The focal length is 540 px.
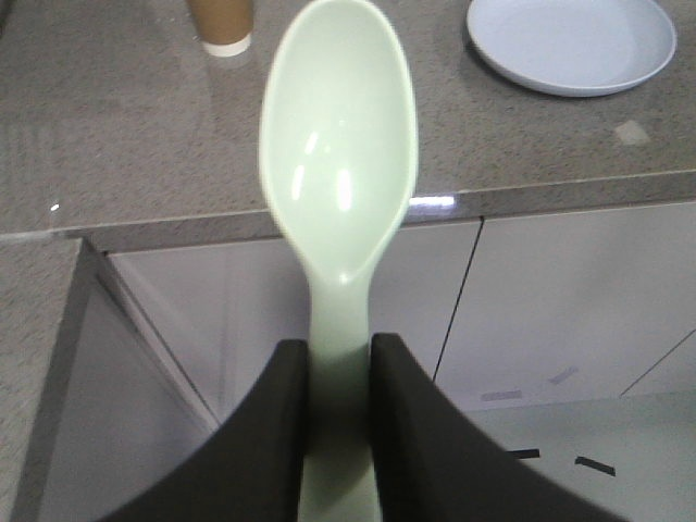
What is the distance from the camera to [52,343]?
43.8 cm

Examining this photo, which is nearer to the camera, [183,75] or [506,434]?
[183,75]

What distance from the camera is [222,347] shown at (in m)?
0.763

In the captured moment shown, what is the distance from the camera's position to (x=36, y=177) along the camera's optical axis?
1.785ft

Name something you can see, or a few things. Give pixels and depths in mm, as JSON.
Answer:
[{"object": "pale mint-green spoon", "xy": [339, 163], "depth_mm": 116}]

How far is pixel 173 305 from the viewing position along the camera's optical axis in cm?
65.3

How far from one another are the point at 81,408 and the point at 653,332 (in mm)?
806

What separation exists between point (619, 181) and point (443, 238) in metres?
0.177

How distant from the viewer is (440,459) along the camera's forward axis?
0.072 meters

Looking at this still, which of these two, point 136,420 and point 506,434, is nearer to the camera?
point 136,420

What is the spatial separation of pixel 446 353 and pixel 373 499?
761 millimetres

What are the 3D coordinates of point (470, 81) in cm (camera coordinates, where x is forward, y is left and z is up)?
(60.3, -15.1, 17.6)

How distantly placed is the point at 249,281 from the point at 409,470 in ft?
1.832

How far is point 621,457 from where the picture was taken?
115.3 centimetres

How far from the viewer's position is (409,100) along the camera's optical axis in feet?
0.384

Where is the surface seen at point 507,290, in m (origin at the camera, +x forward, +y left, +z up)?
(0.699, -0.223, -0.068)

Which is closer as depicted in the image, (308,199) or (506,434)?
(308,199)

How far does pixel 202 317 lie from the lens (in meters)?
0.685
